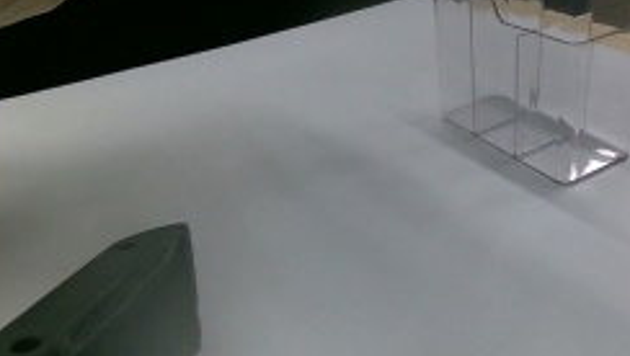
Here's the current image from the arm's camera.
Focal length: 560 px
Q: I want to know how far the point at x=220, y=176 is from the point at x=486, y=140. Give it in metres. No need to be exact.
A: 0.18 m.
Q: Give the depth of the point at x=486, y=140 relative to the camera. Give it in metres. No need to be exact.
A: 0.36 m.
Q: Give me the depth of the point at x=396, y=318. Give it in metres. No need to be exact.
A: 0.25 m.
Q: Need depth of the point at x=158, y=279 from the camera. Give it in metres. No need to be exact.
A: 0.08 m.
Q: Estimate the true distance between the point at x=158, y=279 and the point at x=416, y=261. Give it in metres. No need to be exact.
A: 0.21 m.
